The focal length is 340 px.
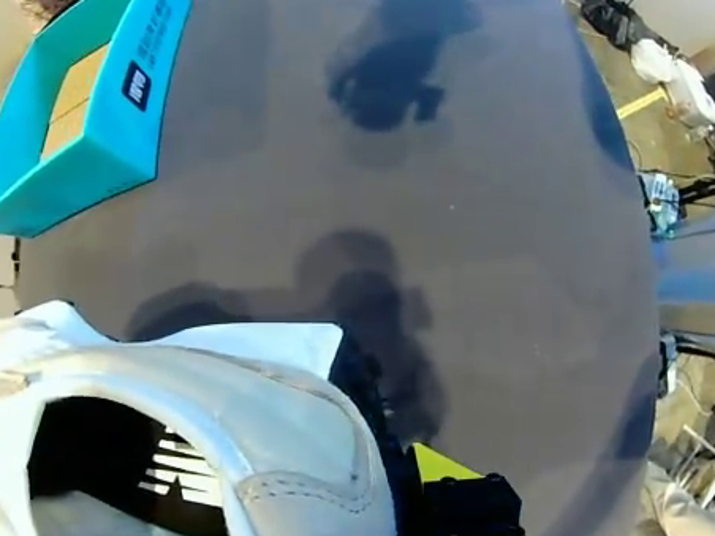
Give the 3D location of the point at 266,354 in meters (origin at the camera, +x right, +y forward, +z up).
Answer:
(-0.032, 0.109, -0.029)

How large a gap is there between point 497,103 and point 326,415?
0.414 m

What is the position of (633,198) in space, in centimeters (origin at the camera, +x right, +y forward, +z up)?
(37.8, 34.4, 11.6)

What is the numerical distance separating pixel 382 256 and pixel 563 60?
0.427 metres

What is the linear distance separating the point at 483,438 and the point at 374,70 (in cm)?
45.2

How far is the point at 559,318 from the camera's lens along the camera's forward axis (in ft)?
1.077

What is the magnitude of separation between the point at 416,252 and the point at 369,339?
0.330 ft

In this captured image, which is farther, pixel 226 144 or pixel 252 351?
pixel 226 144

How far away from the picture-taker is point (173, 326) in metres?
0.333

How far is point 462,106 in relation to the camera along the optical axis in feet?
1.170

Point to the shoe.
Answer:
[247,422]

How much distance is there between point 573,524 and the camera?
11.60 inches

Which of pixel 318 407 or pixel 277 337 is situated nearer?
pixel 318 407

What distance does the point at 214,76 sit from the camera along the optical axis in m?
0.368

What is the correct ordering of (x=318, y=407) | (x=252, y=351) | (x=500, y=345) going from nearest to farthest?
(x=318, y=407)
(x=252, y=351)
(x=500, y=345)

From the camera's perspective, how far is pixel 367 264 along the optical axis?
337 millimetres

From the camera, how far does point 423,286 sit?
0.334 metres

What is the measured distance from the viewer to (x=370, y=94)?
14.13 inches
